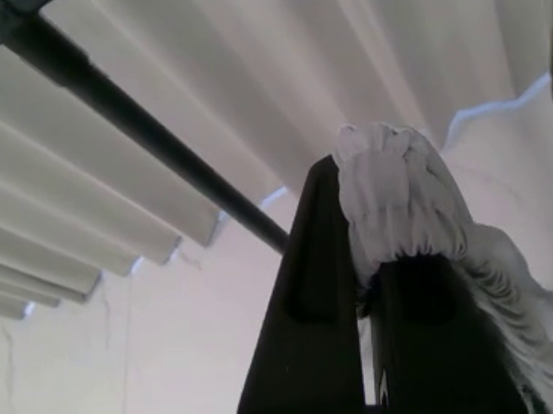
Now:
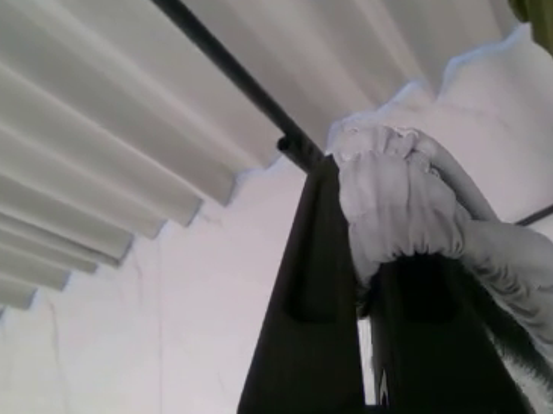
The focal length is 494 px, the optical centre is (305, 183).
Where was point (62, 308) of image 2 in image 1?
[20, 338]
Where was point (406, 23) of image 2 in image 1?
[418, 77]
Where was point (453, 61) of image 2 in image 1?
[462, 115]
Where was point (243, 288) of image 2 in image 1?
[219, 343]
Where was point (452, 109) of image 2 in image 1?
[457, 169]
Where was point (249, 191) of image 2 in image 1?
[232, 233]
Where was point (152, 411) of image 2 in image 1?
out of view
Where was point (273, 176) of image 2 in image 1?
hidden
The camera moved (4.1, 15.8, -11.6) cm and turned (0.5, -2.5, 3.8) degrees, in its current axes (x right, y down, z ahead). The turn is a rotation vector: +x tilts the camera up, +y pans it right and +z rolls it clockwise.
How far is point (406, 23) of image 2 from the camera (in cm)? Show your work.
In image 1: (418, 77)
Lens distortion: small
Corrected for the turn = (418, 77) rotated by (-0.5, 2.5, -3.8) degrees = (433, 72)
Disparity in y = 72 − 23 = 49 px
Pixels from centre = 72 − 183 = -111 px
Depth = (focal length × move down − pixels from centre × move ahead) ÷ disparity = (494 × 15.8 − (-111) × (-11.6)) ÷ 49 = (7805.2 − 1287.6) ÷ 49 = 6517.6 ÷ 49 = 133.0 cm
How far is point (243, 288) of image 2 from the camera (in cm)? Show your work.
In image 1: (219, 343)
Lens distortion: small
Corrected for the turn = (219, 343) rotated by (-0.5, 2.5, -3.8) degrees = (252, 351)
Disparity in y = 351 − 288 = 63 px
Pixels from centre = 351 − 183 = 168 px
Depth = (focal length × move down − pixels from centre × move ahead) ÷ disparity = (494 × 15.8 − 168 × (-11.6)) ÷ 63 = (7805.2 − (-1948.8)) ÷ 63 = 9754 ÷ 63 = 154.8 cm
